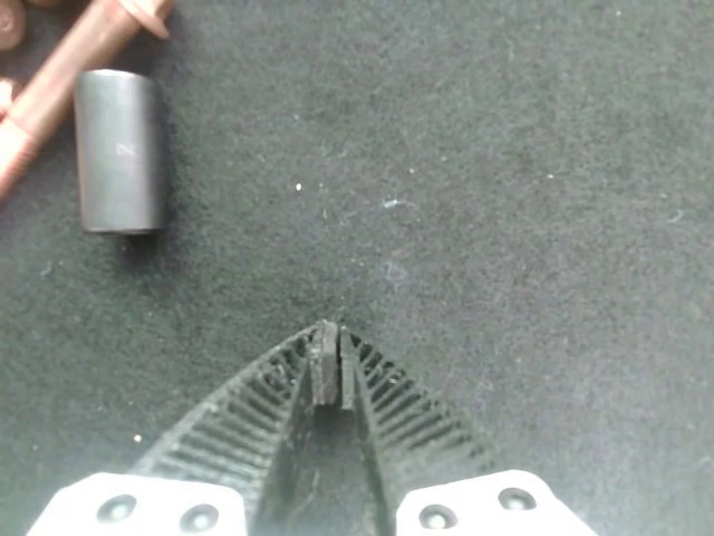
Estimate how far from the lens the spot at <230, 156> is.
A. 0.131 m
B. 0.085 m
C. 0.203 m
A. 0.131 m

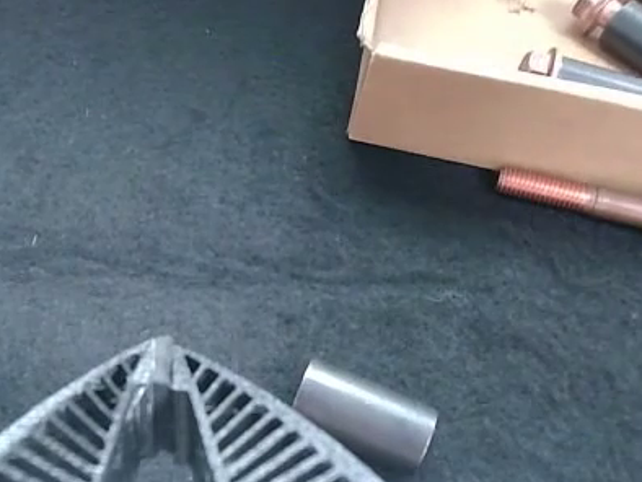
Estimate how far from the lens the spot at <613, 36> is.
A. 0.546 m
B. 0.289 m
B. 0.289 m

